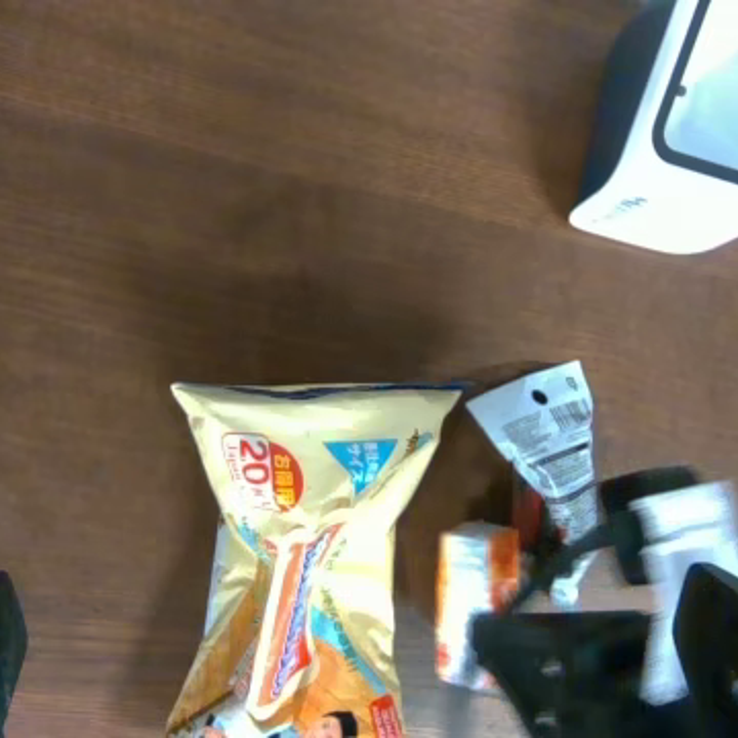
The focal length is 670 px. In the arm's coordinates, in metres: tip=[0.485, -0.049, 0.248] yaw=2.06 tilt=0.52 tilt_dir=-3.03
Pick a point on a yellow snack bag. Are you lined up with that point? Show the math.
Yellow snack bag: at (318, 452)
Spot straight below the gripper: (259, 462)
Gap right in the image ≈ 0.026 m
Gap up in the image ≈ 0.003 m
Image right, in the arm's axes = (cos(yaw), sin(yaw)) = (cos(2.06), sin(2.06)) = (-0.470, 0.883)
Image up, in the arm's axes = (-sin(yaw), cos(yaw)) = (-0.883, -0.470)
Move = gap right × image right + gap up × image up = 0.026 × (-0.470, 0.883) + 0.003 × (-0.883, -0.470) = (-0.015, 0.022) m
Target = tip + move = (0.485, -0.049) + (-0.015, 0.022) = (0.470, -0.027) m
Length of the move = √((-0.015)² + 0.022²) = 0.027 m
Lined up (within 0.02 m)? 0.027 ≥ 0.02, so no
